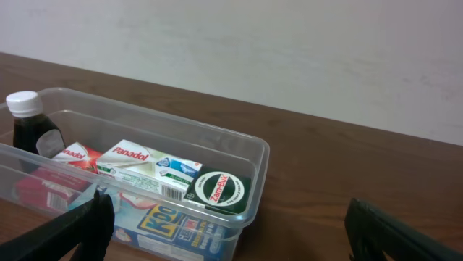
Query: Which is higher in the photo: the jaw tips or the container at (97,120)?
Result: the container at (97,120)
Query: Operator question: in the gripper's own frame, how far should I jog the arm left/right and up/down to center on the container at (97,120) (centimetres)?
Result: left 18.9 cm, down 5.5 cm
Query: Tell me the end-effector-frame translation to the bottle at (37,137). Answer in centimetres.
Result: left 23.4 cm, down 5.5 cm, forward 18.0 cm
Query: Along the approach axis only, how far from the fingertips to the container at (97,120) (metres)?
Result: approximately 0.234 m
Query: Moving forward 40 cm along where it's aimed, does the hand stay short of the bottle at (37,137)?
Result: no
